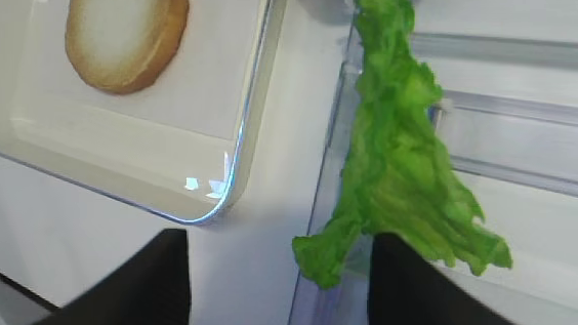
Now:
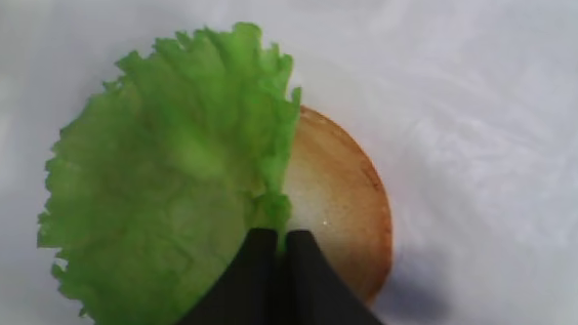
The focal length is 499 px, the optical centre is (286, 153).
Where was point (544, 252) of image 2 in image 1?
out of view
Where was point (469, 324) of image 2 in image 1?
[226, 17]
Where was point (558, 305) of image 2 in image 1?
out of view
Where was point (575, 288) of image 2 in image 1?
out of view
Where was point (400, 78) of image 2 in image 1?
out of view
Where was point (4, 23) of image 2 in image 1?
out of view
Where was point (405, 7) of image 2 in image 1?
out of view
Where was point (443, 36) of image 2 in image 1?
out of view
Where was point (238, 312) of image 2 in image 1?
on the gripper
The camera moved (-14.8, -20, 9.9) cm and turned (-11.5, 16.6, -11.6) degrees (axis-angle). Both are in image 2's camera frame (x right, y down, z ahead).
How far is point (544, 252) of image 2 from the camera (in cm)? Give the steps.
Match in image 1: out of view, so can't triangulate
Depth ≈ 14.7 cm
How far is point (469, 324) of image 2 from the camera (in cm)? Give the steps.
Match in image 1: (226, 17)
Lens distortion: small
Without the rotation = (226, 17) rotated by (11.5, -16.6, 11.6) degrees = (104, -142)
Disparity in y = -142 - 324 = -466 px
Pixels from centre = -142 - 153 = -295 px
Depth = (focal length · move down - pixels from centre · move ahead) / disparity = (499 · (-20) - (-295) · 9.9) / (-466) = (-9980 - (-2920.5)) / (-466) = -7059.5 / (-466) = 15.1 cm
